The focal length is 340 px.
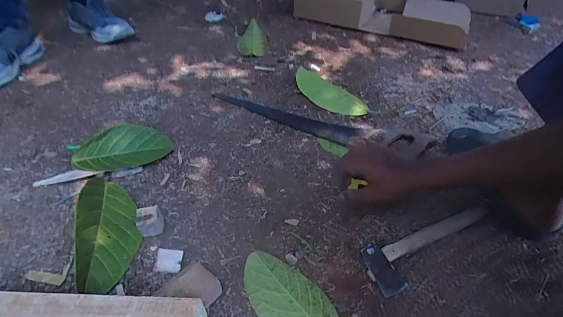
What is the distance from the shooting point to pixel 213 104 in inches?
32.58

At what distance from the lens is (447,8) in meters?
1.307

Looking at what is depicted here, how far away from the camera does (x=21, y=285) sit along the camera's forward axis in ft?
1.534

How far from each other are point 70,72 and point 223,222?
2.217ft

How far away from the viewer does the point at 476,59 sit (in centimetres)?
106.6

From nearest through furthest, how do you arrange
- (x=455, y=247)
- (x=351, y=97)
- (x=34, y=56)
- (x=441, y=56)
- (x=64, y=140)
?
(x=455, y=247), (x=64, y=140), (x=351, y=97), (x=34, y=56), (x=441, y=56)

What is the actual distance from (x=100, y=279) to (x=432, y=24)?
131.4 centimetres

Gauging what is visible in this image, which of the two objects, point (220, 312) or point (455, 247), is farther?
point (455, 247)

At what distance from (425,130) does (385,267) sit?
38.9 cm

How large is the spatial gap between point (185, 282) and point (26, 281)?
0.233 m

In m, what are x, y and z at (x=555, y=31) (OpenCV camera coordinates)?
(1.065, -0.495, 1.315)

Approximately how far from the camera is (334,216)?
58.5 centimetres

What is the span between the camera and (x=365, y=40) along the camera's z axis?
112.7 centimetres

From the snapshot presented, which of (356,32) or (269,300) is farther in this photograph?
(356,32)

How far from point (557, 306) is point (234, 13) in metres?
1.253

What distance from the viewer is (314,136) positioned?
2.438ft

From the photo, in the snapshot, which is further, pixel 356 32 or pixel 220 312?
pixel 356 32

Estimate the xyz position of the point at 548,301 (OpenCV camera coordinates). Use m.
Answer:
(0.378, 0.202, 0.478)

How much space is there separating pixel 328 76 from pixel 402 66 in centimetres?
23.3

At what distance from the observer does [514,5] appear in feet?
4.405

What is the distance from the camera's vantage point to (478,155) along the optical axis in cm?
46.3

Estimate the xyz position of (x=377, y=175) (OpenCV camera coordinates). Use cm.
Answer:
(14.0, 2.5, 49.5)

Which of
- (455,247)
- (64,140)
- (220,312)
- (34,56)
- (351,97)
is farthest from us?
(34,56)
